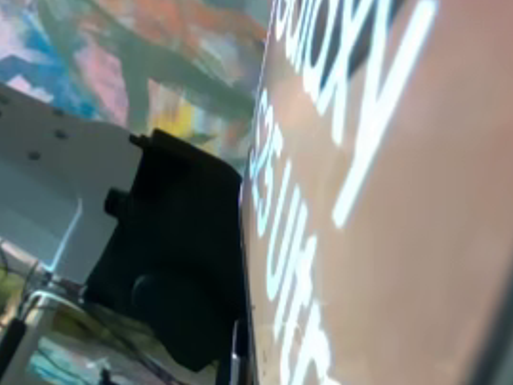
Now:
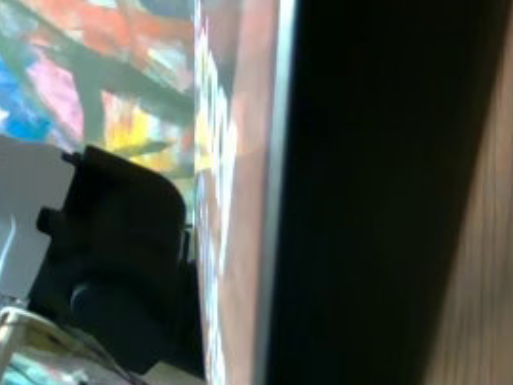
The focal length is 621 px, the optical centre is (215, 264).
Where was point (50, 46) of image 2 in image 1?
[100, 32]
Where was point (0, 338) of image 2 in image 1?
[30, 321]
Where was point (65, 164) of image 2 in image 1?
[133, 146]
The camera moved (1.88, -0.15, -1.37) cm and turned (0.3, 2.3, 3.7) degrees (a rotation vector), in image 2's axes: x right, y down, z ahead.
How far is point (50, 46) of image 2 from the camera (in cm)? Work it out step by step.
Match in image 1: (100, 32)
Lens distortion: small
Without the rotation = (100, 32) rotated by (-0.3, -2.3, -3.7) degrees = (59, 42)
Shift in x = 59 - 50 = 9 px, too small to triangulate
Estimated depth ≈ 100.2 cm
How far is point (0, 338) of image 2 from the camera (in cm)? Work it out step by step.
Match in image 1: (30, 321)
Lens distortion: small
Without the rotation = (30, 321) rotated by (-0.3, -2.3, -3.7) degrees = (7, 338)
Shift in x = 7 - 0 = 7 px, too small to triangulate
Estimated depth ≈ 145.5 cm
